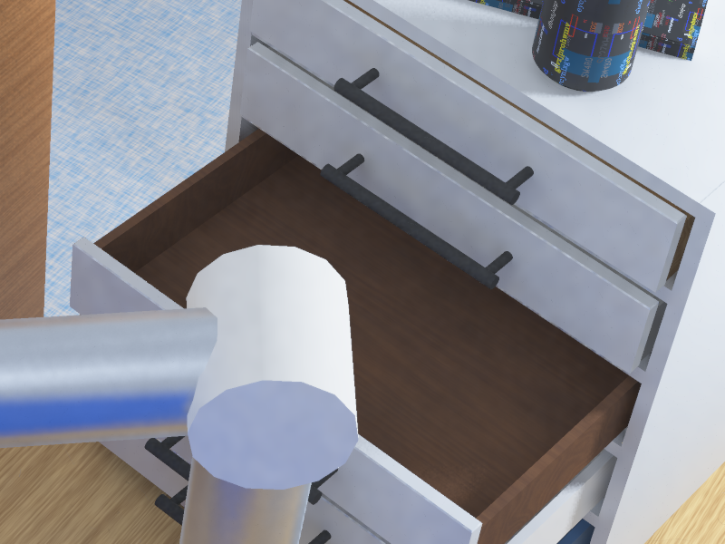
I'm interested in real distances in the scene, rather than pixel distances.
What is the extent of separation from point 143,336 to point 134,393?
34 millimetres

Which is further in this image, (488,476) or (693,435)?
(693,435)

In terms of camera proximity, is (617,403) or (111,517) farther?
(111,517)

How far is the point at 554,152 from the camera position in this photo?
1572 millimetres

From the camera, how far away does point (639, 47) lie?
1.632 m

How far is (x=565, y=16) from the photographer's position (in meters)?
1.545

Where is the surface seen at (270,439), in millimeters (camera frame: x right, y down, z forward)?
(-55, 100, 1347)

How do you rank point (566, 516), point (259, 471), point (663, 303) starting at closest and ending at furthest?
point (259, 471) < point (663, 303) < point (566, 516)

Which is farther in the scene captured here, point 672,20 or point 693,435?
point 693,435

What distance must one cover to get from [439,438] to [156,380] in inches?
15.55

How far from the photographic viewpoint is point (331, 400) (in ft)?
4.346

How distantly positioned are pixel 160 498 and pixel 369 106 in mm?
375

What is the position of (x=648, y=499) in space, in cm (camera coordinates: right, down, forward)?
(22.9, 18.2, 180.6)

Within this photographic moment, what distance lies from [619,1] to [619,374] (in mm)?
348

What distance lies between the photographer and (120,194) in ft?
9.776

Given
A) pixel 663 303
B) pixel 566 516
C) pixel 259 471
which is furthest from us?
pixel 566 516

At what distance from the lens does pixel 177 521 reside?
1.773 meters

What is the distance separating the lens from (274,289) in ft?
4.463

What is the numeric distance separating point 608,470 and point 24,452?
1.590 feet

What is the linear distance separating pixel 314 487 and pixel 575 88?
13.17 inches

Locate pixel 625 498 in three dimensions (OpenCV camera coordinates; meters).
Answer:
(0.204, 0.175, 1.746)

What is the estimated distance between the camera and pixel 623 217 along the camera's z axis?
1560 mm

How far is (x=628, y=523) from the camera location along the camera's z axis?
1.798m
